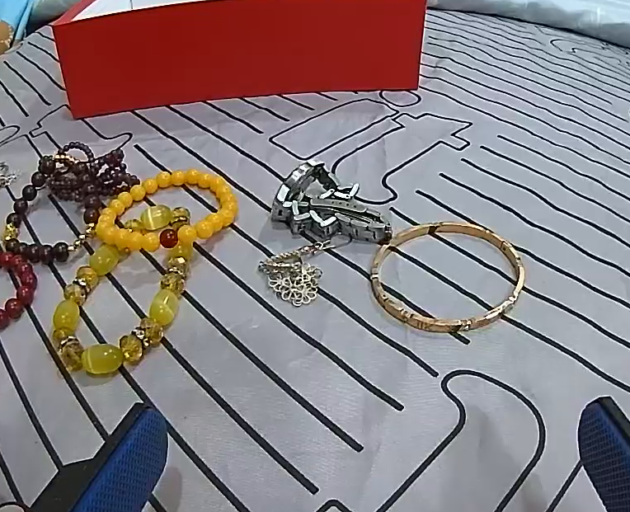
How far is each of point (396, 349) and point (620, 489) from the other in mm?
93

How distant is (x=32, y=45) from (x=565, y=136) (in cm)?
49.5

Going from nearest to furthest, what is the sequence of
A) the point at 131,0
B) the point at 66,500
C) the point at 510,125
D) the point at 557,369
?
the point at 66,500
the point at 557,369
the point at 510,125
the point at 131,0

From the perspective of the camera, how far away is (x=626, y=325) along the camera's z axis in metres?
0.17

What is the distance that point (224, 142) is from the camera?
267 mm

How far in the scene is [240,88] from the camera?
30.2 centimetres

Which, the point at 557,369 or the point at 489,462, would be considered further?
the point at 557,369

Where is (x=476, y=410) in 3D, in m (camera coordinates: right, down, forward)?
(0.049, 0.048, 0.148)

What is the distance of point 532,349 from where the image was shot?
0.535 ft

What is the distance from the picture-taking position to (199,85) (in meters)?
0.30

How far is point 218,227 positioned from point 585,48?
0.39 m

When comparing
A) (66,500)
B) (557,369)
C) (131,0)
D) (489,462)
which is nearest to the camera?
(66,500)

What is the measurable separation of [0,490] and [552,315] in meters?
0.20

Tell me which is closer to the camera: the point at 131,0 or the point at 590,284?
the point at 590,284

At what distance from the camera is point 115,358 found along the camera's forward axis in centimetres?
16.2

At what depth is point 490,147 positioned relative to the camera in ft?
0.84

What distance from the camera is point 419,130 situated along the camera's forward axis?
0.892ft

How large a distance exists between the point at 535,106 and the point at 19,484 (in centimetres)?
33.4

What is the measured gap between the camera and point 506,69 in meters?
0.34

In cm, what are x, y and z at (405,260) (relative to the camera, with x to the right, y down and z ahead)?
(3.5, 0.2, 19.9)

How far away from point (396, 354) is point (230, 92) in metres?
0.21

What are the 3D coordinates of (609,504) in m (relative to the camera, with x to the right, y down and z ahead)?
(0.063, 0.055, 0.088)

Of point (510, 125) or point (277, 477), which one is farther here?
point (510, 125)
